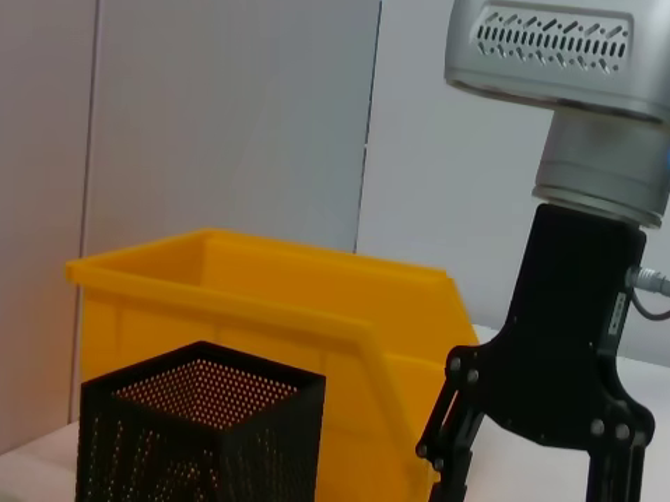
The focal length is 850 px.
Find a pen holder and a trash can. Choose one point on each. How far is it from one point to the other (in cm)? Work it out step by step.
Pen holder: pixel (196, 425), depth ≈ 31.9 cm
Trash can: pixel (279, 306), depth ≈ 43.7 cm
Difference in the image plane ≈ 2.6 cm
Depth difference = 43.7 − 31.9 = 11.8 cm
Distance = √(difference in the image plane² + depth difference²) = √(2.6² + 11.8²) = 12.1 cm
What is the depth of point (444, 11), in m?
0.874
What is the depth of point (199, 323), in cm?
45.7
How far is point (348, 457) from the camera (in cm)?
44.1
